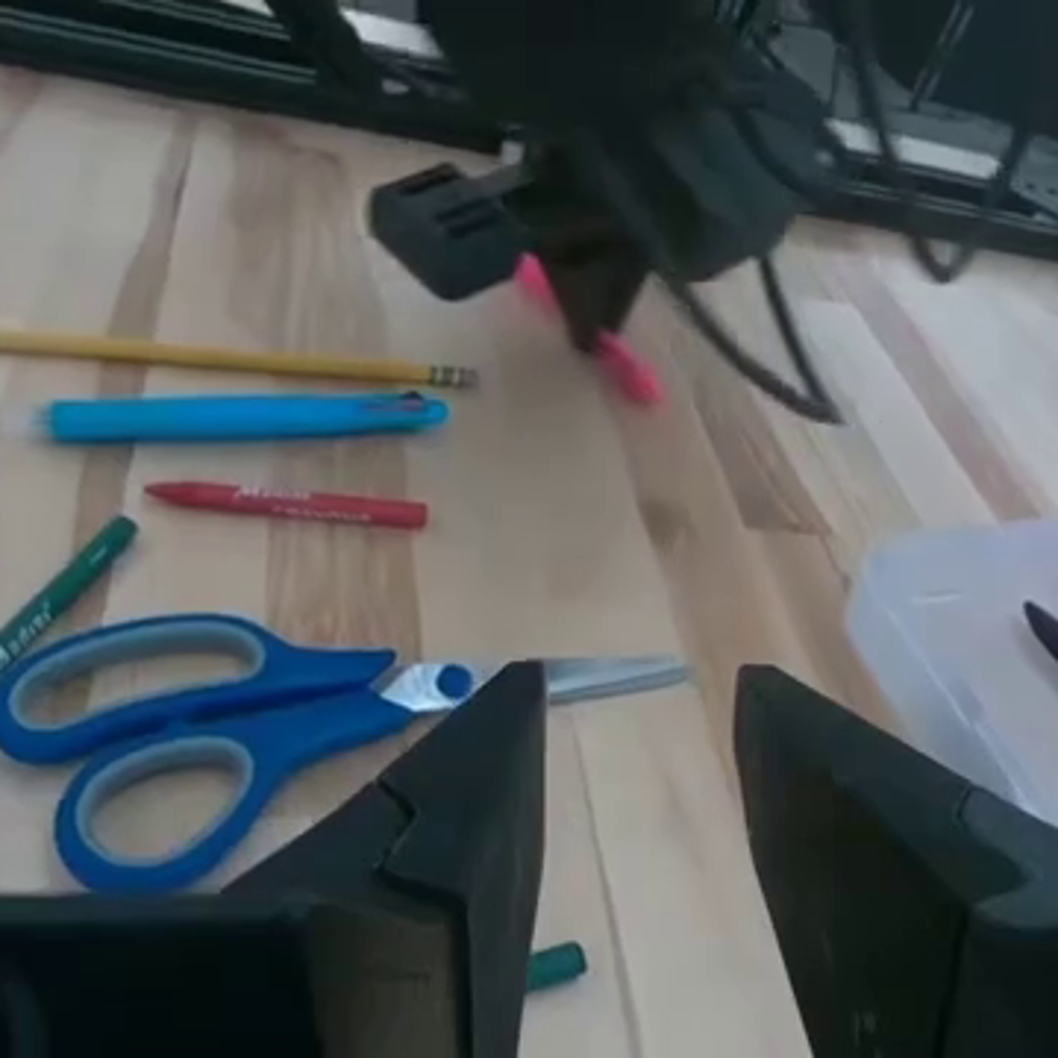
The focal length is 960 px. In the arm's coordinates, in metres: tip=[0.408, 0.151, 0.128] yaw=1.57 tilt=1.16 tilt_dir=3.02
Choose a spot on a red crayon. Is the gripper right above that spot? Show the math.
Red crayon: pixel (286, 506)
Going straight down, the gripper lands: below the picture
Offset right in the picture ≈ -0.061 m
Offset up in the picture ≈ 0.161 m
Picture right, in the arm's axes = (cos(yaw), sin(yaw)) = (cos(1.57), sin(1.57)) = (0.001, 1.000)
Picture up, in the arm's axes = (-sin(yaw), cos(yaw)) = (-1.000, 0.001)
Move = offset right · picture right + offset up · picture up = -0.061 · (0.001, 1.000) + 0.161 · (-1.000, 0.001) = (-0.161, -0.061) m
Goal = tip + move = (0.408, 0.151) + (-0.161, -0.061) = (0.247, 0.090) m
Length of the move = √((-0.161)² + (-0.061)²) = 0.172 m
Lined up (within 0.02 m)? 0.172 ≥ 0.02, so no
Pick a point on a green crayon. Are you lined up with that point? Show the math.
Green crayon: pixel (22, 633)
Going straight down, the gripper lands: below the picture
Offset right in the picture ≈ -0.117 m
Offset up in the picture ≈ 0.094 m
Picture right, in the arm's axes = (cos(yaw), sin(yaw)) = (cos(1.57), sin(1.57)) = (0.001, 1.000)
Picture up, in the arm's axes = (-sin(yaw), cos(yaw)) = (-1.000, 0.001)
Move = offset right · picture right + offset up · picture up = -0.117 · (0.001, 1.000) + 0.094 · (-1.000, 0.001) = (-0.094, -0.117) m
Goal = tip + move = (0.408, 0.151) + (-0.094, -0.117) = (0.314, 0.034) m
Length of the move = √((-0.094)² + (-0.117)²) = 0.150 m
Lined up (within 0.02 m)? 0.150 ≥ 0.02, so no
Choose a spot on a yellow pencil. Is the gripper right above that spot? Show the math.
Yellow pencil: pixel (198, 360)
Going straight down, the gripper lands: below the picture
Offset right in the picture ≈ -0.106 m
Offset up in the picture ≈ 0.227 m
Picture right, in the arm's axes = (cos(yaw), sin(yaw)) = (cos(1.57), sin(1.57)) = (0.001, 1.000)
Picture up, in the arm's axes = (-sin(yaw), cos(yaw)) = (-1.000, 0.001)
Move = offset right · picture right + offset up · picture up = -0.106 · (0.001, 1.000) + 0.227 · (-1.000, 0.001) = (-0.227, -0.106) m
Goal = tip + move = (0.408, 0.151) + (-0.227, -0.106) = (0.181, 0.045) m
Length of the move = √((-0.227)² + (-0.106)²) = 0.251 m
Lined up (within 0.02 m)? 0.251 ≥ 0.02, so no
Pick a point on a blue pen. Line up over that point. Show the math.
Blue pen: pixel (245, 421)
Going straight down, the gripper lands: below the picture
Offset right in the picture ≈ -0.081 m
Offset up in the picture ≈ 0.192 m
Picture right, in the arm's axes = (cos(yaw), sin(yaw)) = (cos(1.57), sin(1.57)) = (0.001, 1.000)
Picture up, in the arm's axes = (-sin(yaw), cos(yaw)) = (-1.000, 0.001)
Move = offset right · picture right + offset up · picture up = -0.081 · (0.001, 1.000) + 0.192 · (-1.000, 0.001) = (-0.192, -0.081) m
Goal = tip + move = (0.408, 0.151) + (-0.192, -0.081) = (0.216, 0.070) m
Length of the move = √((-0.192)² + (-0.081)²) = 0.208 m
Lined up before moving (within 0.02 m)? 0.208 ≥ 0.02, so no
